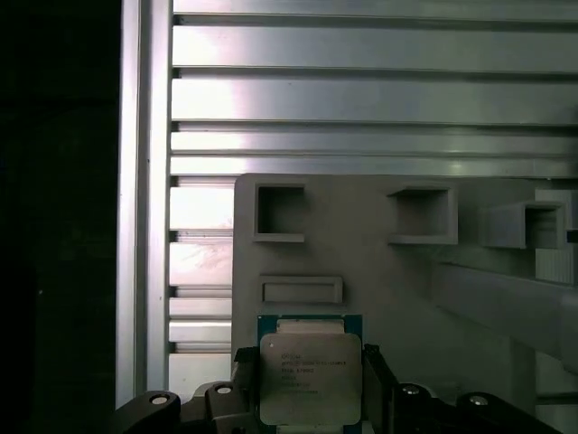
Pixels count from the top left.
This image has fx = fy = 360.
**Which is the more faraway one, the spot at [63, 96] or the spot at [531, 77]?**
The spot at [63, 96]

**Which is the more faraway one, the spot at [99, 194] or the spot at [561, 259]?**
The spot at [99, 194]

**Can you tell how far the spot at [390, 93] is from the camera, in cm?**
26.5 cm

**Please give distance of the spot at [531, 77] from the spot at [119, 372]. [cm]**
37.5 cm

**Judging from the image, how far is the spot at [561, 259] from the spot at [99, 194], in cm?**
113.7 cm

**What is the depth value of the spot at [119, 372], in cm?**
25.3 cm

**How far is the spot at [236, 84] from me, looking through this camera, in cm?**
26.2 cm

